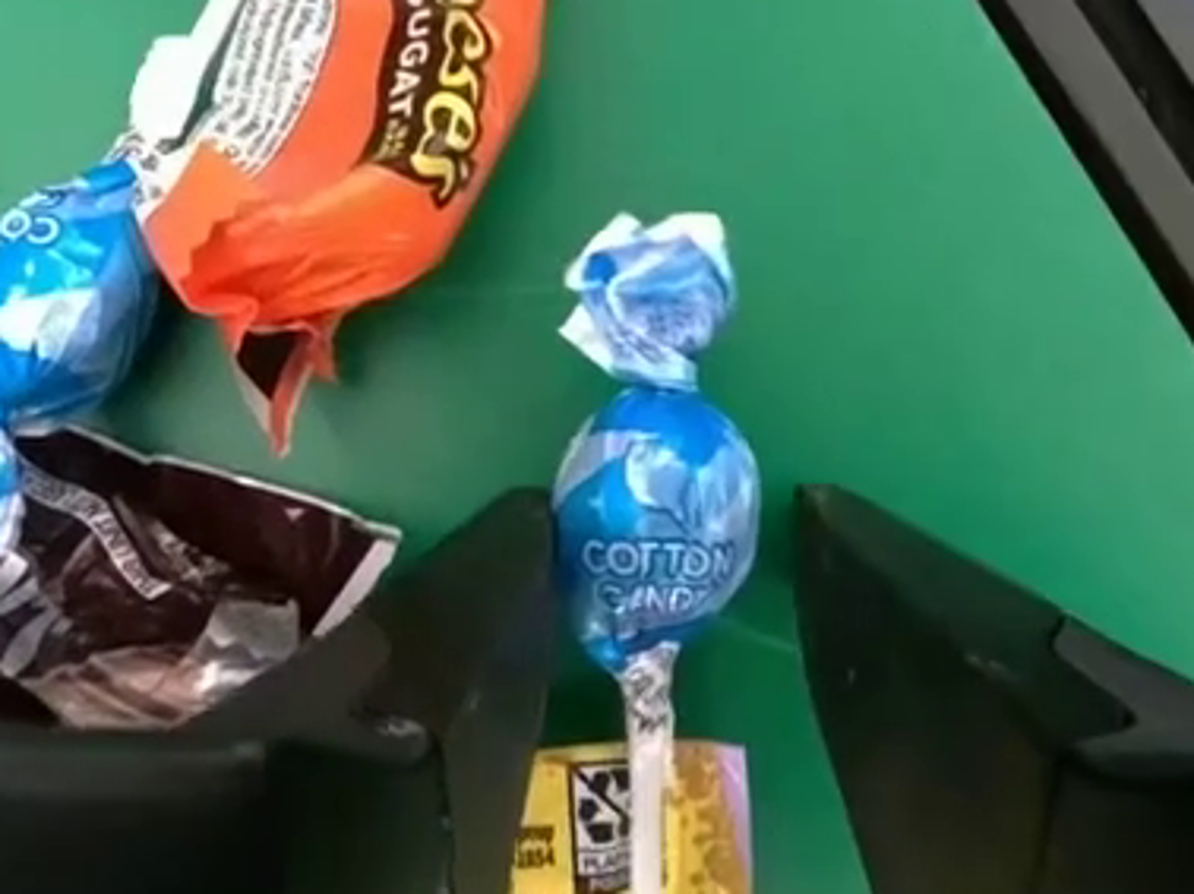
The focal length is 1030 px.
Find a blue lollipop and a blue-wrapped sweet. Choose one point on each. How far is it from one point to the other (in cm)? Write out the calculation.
Blue lollipop: pixel (655, 484), depth ≈ 8.8 cm
Blue-wrapped sweet: pixel (45, 311), depth ≈ 9.2 cm
Difference across the image ≈ 5.7 cm
Depth difference = 9.2 - 8.8 = 0.4 cm
Total distance = √(difference across the image² + depth difference²) = √(5.7² + 0.4²) = 5.7 cm
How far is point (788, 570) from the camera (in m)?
0.106
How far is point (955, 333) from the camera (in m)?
0.110
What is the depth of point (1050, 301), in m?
0.110
